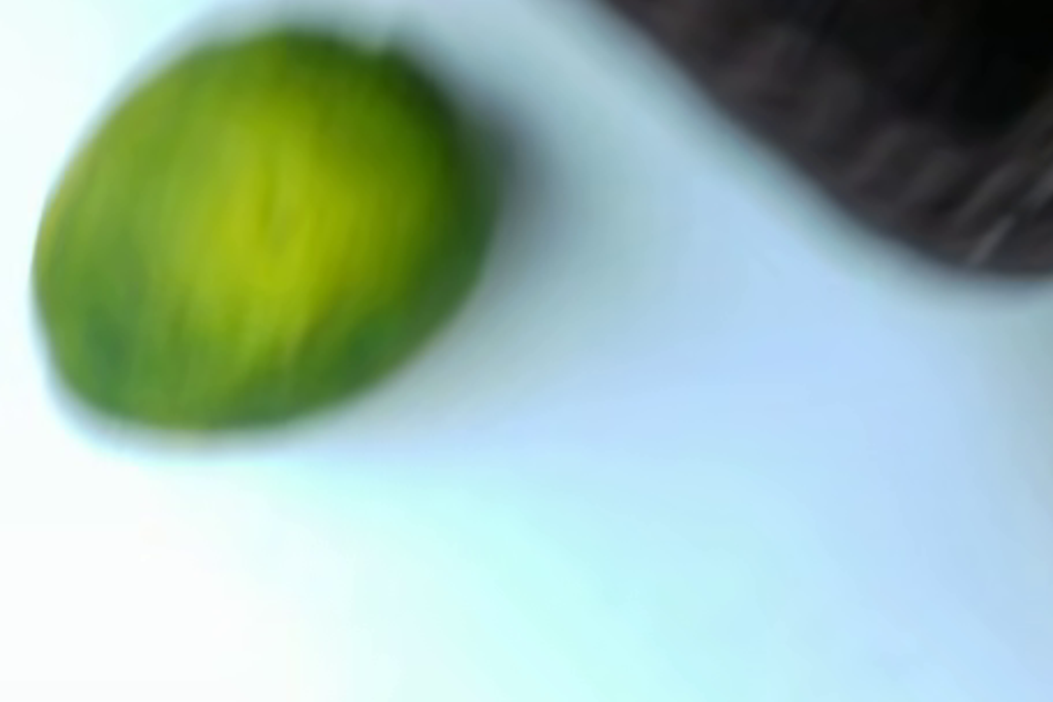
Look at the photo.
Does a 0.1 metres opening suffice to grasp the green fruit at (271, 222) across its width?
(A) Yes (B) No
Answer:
A
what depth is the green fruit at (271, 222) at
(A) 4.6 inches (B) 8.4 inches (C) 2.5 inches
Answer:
B
